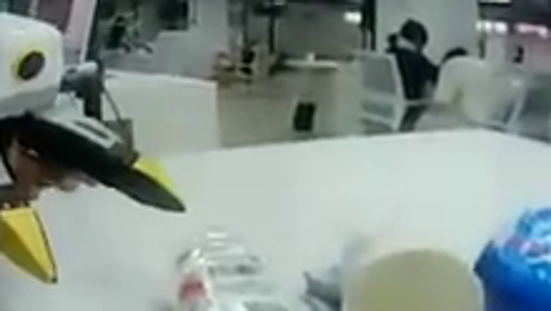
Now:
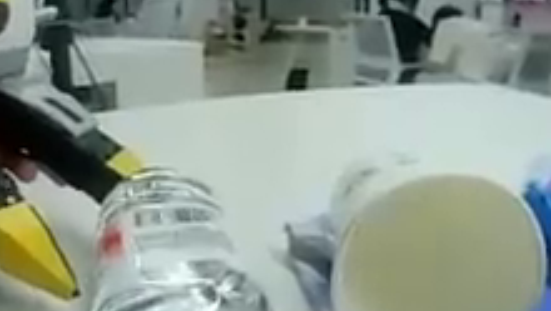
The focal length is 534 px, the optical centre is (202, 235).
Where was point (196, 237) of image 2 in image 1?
[253, 286]
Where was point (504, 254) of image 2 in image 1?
[453, 297]
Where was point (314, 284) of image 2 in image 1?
out of view
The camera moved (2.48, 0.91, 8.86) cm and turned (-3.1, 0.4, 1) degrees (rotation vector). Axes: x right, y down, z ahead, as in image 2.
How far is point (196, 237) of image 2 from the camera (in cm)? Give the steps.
Match in image 1: (253, 286)
Lens distortion: small
Corrected for the turn = (253, 286) rotated by (3.1, -0.4, -1) degrees = (250, 256)
Parallax in x = 250 - 196 = 54 px
Pixels from centre = 250 - 202 = 48 px
Depth = (focal length · move right - pixels from centre · move ahead) / parallax = (534 · 2.48 - 48 · 8.86) / 54 = (1324.32 - 425.28) / 54 = 899.04 / 54 = 16.6 cm
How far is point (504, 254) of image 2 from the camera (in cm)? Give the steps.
Match in image 1: (453, 297)
Lens distortion: too large to triangulate
Depth by eye ≈ 14.3 cm
